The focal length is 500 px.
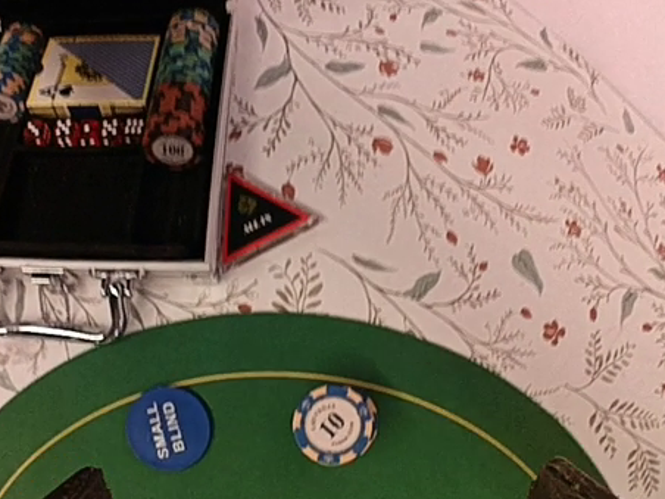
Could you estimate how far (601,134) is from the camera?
373 millimetres

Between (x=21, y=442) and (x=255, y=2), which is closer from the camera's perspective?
(x=21, y=442)

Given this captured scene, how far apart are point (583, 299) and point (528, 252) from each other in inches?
2.02

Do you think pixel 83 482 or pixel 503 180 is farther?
pixel 503 180

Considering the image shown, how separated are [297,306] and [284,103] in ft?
0.49

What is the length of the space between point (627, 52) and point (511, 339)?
27.8 cm

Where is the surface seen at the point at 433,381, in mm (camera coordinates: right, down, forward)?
(59, 77, 284)

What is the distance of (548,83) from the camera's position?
386 millimetres

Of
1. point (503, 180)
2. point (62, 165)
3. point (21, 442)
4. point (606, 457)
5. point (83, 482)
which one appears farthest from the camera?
point (503, 180)

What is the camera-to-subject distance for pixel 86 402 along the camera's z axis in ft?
0.84

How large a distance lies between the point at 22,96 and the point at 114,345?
19.2cm

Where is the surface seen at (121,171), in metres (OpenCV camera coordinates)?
(-0.138, -0.051, 0.307)

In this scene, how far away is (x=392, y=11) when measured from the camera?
397 millimetres

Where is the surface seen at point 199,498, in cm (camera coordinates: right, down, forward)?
(-7.2, 13.6, 24.5)

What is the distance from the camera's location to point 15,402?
0.821ft

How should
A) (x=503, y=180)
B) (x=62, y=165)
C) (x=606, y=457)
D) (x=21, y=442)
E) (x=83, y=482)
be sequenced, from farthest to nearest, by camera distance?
(x=503, y=180), (x=62, y=165), (x=606, y=457), (x=21, y=442), (x=83, y=482)

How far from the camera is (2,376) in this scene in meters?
0.26

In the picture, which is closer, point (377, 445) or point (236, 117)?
point (377, 445)

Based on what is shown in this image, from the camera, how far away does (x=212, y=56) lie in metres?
0.32

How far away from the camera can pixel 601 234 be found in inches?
13.22

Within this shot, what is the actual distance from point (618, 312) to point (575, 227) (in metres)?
0.07

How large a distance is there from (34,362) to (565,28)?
0.50 metres

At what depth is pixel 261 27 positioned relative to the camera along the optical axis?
1.232ft
